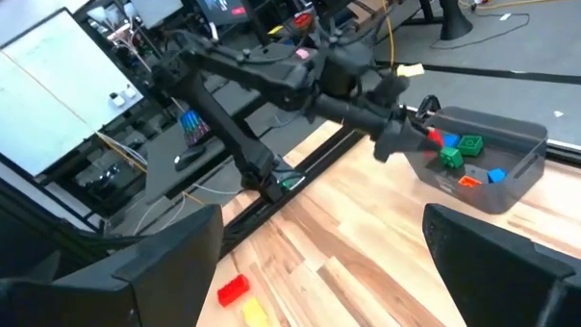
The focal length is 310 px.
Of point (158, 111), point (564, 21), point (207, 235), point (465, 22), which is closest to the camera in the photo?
point (207, 235)

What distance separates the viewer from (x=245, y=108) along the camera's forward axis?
108.6cm

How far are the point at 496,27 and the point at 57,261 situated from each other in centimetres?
378.1

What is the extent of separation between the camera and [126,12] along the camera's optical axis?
330.1 centimetres

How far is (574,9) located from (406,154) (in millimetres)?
2734

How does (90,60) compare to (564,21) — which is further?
(90,60)

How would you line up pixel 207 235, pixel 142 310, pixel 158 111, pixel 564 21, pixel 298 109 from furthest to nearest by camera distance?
pixel 158 111, pixel 564 21, pixel 298 109, pixel 207 235, pixel 142 310

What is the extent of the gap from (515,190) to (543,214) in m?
0.05

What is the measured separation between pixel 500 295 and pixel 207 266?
0.252 feet

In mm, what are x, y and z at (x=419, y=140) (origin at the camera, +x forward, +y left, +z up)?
(480, -202, 35)

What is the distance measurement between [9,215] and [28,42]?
3.24 meters

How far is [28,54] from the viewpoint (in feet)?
9.55

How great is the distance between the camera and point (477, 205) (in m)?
0.50

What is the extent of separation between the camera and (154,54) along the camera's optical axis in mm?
3435

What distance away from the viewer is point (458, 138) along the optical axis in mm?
611

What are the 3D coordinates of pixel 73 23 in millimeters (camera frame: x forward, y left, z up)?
(2971, 2047, 1322)

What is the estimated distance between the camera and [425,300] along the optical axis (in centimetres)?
44.9

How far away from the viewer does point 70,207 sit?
11.550 feet

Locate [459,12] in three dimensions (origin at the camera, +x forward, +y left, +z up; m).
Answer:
(2.826, -1.566, 1.395)

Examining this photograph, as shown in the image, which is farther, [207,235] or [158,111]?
[158,111]

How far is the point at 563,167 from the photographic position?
1.575 feet

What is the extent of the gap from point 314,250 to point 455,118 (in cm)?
38.4
